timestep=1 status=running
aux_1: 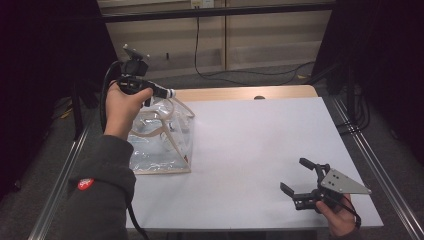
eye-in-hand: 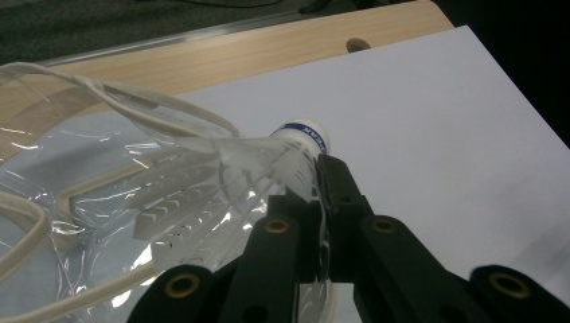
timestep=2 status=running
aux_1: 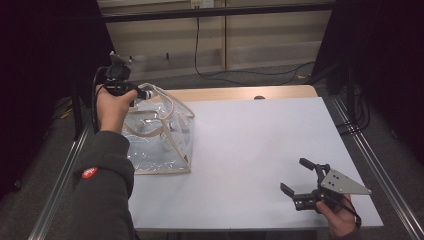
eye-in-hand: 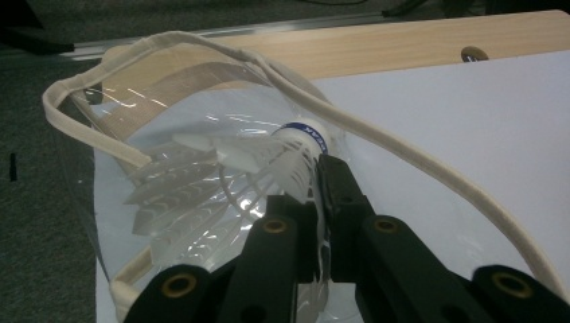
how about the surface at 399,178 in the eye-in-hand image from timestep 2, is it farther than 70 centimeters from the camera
No
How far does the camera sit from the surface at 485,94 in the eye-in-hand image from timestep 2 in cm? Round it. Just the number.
41
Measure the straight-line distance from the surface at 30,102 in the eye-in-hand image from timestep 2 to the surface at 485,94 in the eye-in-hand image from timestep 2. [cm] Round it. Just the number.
134
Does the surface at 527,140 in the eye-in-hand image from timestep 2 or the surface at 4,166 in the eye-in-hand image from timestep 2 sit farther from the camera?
surface at 4,166 in the eye-in-hand image from timestep 2
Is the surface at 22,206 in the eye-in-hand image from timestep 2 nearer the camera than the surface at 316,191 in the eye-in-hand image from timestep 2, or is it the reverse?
surface at 316,191 in the eye-in-hand image from timestep 2
